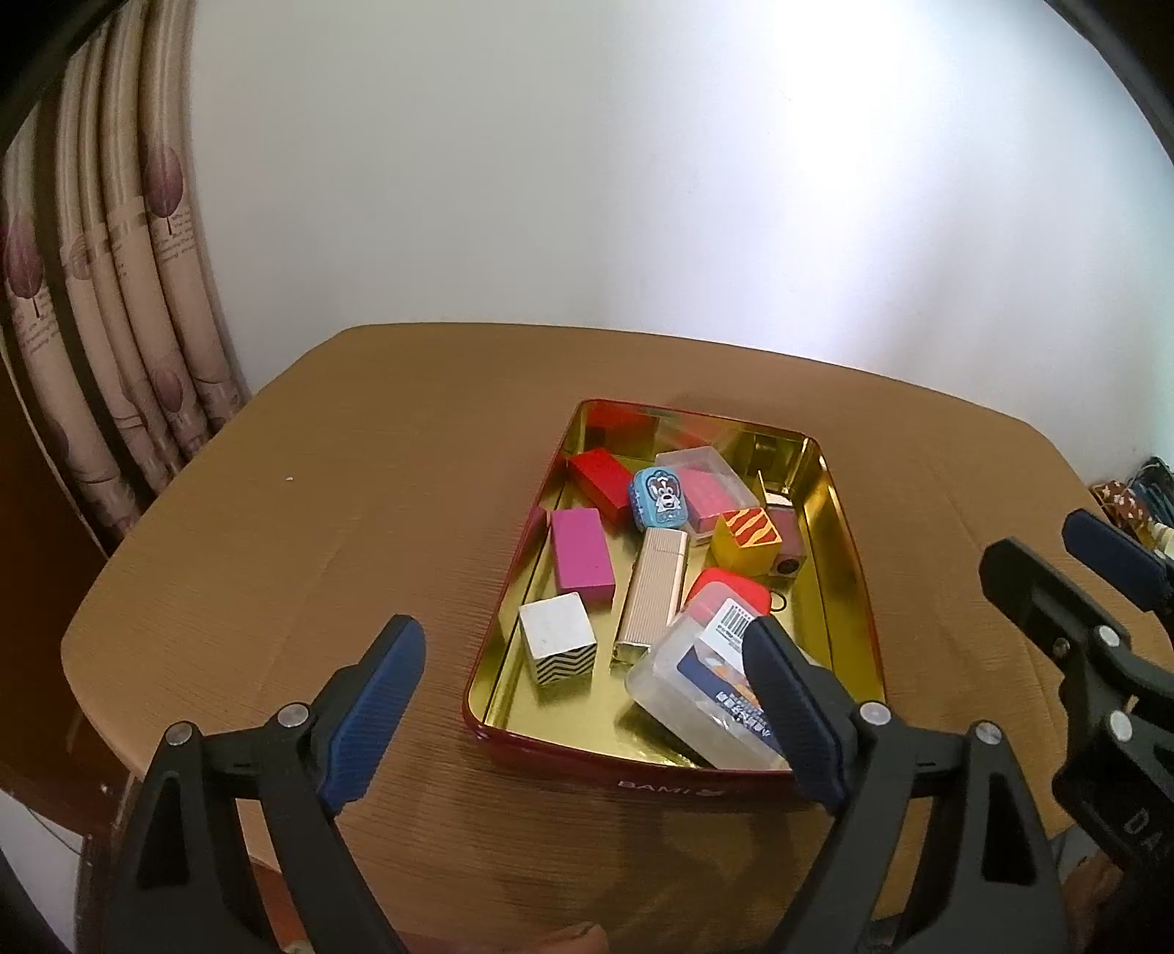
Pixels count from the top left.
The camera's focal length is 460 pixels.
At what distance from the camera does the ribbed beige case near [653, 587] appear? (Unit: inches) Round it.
Somewhere near 9 inches.

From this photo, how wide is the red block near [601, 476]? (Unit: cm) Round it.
My estimate is 3 centimetres.

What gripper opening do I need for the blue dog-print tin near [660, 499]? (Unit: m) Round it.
My estimate is 0.03 metres.

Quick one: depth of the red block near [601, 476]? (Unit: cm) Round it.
Estimated at 30 centimetres.

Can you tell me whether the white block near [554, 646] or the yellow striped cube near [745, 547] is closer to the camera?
It looks like the white block is nearer.

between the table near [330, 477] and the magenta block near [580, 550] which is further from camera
Probably the table.

